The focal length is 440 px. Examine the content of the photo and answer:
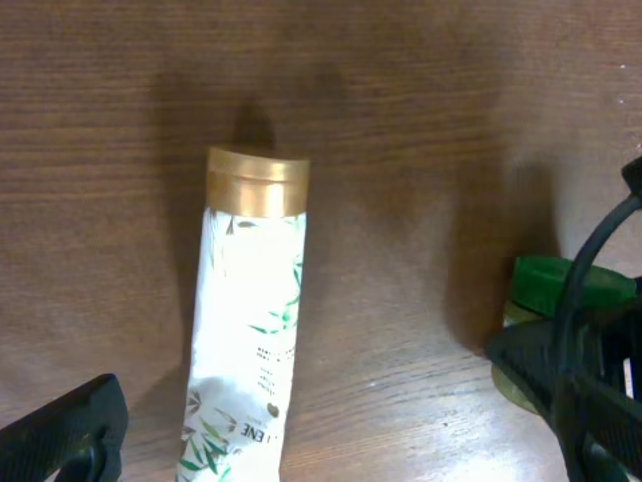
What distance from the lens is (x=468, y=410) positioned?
11.98 inches

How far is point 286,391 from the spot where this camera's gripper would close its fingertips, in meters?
0.136

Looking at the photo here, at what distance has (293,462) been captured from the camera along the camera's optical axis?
28.4 cm

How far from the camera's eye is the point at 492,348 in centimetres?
23.5

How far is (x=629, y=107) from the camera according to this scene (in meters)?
0.273

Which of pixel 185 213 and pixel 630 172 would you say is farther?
pixel 185 213

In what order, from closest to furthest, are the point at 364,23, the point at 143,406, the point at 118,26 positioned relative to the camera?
1. the point at 118,26
2. the point at 364,23
3. the point at 143,406

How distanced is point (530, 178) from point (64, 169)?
0.866 ft

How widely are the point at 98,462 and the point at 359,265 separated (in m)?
0.188

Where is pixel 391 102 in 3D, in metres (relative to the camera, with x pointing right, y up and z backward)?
(0.039, 0.077, -0.241)

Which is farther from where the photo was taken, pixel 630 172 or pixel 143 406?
pixel 143 406

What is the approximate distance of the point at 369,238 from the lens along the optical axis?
0.845ft

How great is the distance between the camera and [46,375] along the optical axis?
0.782 feet

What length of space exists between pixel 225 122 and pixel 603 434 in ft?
0.672

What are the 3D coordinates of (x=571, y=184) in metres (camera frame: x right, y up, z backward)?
(0.166, 0.038, -0.278)

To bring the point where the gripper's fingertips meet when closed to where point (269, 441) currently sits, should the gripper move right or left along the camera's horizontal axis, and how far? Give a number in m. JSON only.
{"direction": "left", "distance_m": 0.030}

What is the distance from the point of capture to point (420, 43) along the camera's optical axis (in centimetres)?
23.6

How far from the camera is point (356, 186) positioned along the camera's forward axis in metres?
0.248

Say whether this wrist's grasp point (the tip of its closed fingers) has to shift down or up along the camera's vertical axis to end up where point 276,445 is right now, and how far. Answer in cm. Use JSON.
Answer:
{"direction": "down", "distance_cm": 7.6}

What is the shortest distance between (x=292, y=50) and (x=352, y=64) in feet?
0.107

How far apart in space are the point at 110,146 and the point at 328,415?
0.203 meters

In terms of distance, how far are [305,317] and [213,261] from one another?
0.076 m

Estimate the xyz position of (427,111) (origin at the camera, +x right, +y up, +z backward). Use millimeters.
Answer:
(61, 74, -246)

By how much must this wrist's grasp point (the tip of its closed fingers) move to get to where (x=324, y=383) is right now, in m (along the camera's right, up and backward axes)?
(-0.001, -0.056, -0.180)

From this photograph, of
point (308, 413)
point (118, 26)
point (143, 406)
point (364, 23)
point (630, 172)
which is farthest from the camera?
point (308, 413)

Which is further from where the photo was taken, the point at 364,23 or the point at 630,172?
the point at 364,23

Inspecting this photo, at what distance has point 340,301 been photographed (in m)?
0.263
